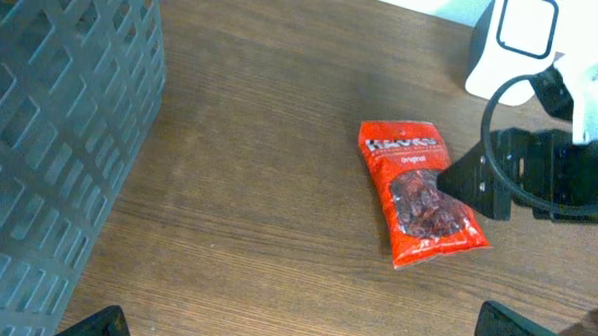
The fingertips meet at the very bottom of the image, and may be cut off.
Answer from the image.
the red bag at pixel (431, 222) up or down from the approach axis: down
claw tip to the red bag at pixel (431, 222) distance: 31 cm
